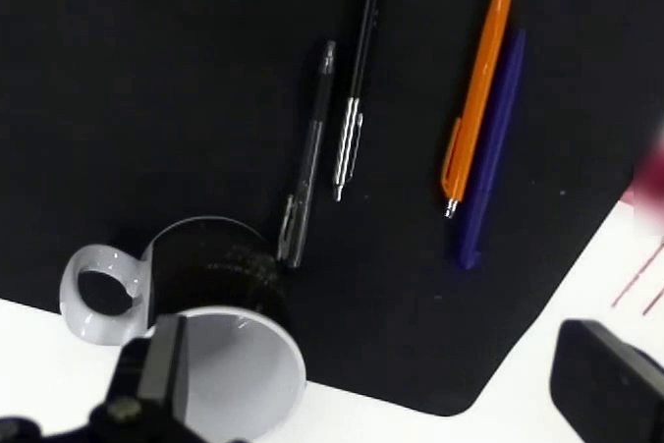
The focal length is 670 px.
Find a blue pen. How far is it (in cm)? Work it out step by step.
Pixel: (509, 68)
Edge pixels: (462, 267), (516, 29)
Apparent size = √((516 - 462)² + (267 - 29)²) = 244 px
Physical size ≈ 13.7 cm
Distance = focal length × physical size / apparent size = 670 × 13.7 / 244 = 37.6 cm
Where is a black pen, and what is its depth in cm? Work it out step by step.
Pixel: (291, 245)
Edge pixels: (287, 265), (329, 41)
Apparent size = √((329 - 287)² + (265 - 41)²) = 228 px
Physical size ≈ 12.8 cm
Distance = focal length × physical size / apparent size = 670 × 12.8 / 228 = 37.6 cm
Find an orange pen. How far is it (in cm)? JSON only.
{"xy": [457, 166], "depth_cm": 37.2}
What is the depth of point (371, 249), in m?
0.405
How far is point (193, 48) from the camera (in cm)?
34.3
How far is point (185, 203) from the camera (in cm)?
38.3
